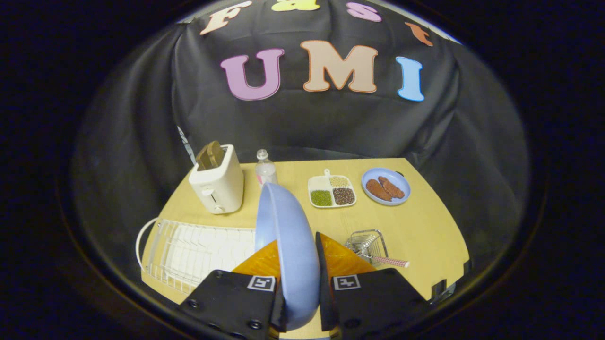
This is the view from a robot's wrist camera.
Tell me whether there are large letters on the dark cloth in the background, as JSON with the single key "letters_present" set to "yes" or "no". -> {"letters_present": "yes"}
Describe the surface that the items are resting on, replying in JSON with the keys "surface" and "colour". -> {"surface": "tabletop", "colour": "light yellow"}
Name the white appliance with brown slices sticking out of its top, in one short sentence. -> It is a toaster with bread in it.
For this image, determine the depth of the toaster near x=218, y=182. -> 14.6 in.
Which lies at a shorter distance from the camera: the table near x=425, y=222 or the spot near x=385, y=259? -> The spot near x=385, y=259.
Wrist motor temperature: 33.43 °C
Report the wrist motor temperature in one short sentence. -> The wrist motor temperature is 33.43 °C.
